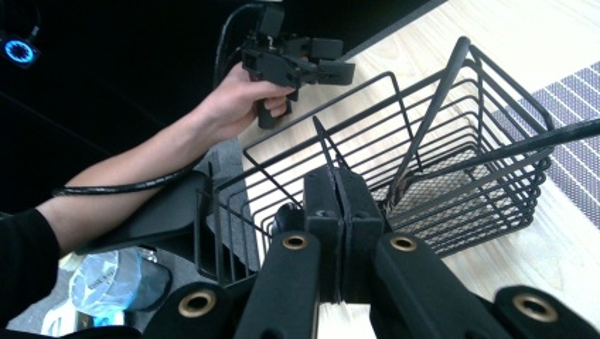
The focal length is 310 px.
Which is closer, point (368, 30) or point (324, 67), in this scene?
point (324, 67)

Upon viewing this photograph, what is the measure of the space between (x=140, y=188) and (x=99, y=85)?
2.989 feet

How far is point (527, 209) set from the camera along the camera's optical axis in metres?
0.214

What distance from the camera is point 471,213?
266 mm

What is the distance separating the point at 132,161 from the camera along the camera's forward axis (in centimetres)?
38.5

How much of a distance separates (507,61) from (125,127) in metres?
1.217

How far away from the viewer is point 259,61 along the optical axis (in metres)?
0.342

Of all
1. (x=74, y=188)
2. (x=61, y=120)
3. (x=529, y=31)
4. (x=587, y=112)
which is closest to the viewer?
(x=587, y=112)

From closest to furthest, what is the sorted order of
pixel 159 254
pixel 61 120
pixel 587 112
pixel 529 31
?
pixel 587 112
pixel 529 31
pixel 61 120
pixel 159 254

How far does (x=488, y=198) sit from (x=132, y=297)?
110.9 centimetres

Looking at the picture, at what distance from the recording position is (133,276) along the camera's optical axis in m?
1.010

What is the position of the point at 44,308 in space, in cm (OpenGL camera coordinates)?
(-117.2, -64.2, -140.5)

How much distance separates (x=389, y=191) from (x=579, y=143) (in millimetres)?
168

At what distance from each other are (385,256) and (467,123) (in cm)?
29.3

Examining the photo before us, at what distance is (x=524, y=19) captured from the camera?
339mm

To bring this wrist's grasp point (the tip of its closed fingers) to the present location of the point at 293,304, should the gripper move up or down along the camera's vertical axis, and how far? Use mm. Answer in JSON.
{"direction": "down", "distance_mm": 17}

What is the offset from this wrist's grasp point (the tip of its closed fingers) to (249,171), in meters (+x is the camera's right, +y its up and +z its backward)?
(-0.046, 0.005, -0.117)

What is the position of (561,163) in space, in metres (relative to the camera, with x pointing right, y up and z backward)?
(0.219, 0.005, -0.255)

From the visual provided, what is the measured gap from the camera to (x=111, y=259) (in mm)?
1122

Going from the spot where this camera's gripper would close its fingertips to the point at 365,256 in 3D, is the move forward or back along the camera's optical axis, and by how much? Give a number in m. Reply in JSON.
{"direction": "back", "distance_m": 0.033}

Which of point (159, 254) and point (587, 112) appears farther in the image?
point (159, 254)

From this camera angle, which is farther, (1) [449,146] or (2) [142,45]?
(2) [142,45]

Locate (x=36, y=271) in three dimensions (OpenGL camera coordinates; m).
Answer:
(-0.307, -0.120, -0.356)

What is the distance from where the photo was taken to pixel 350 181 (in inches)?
3.96

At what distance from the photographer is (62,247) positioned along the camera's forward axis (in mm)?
389

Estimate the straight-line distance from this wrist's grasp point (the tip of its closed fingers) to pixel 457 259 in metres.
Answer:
0.200

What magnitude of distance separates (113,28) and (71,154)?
0.441 meters
